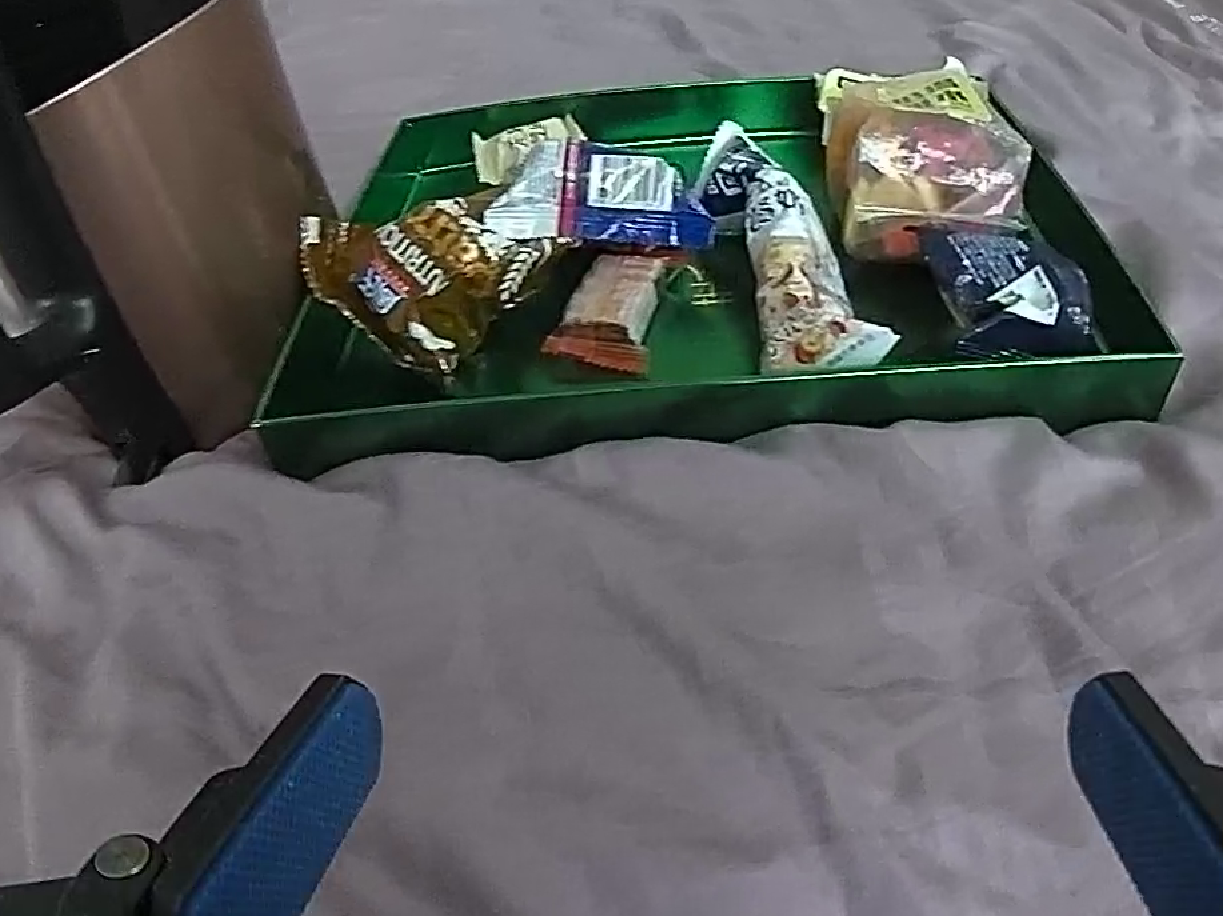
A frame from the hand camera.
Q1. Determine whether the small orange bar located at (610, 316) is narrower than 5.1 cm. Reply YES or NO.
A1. YES

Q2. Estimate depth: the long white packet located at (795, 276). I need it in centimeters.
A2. 26.2 cm from the camera.

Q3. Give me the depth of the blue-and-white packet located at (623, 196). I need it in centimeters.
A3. The depth is 29.6 cm.

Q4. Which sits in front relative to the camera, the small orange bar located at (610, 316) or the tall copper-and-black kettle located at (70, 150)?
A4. Going with the tall copper-and-black kettle.

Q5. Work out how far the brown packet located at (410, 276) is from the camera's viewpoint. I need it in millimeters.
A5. Somewhere near 267 mm.

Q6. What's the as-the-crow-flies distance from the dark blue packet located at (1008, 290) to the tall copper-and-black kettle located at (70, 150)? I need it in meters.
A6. It comes to 0.304 m.

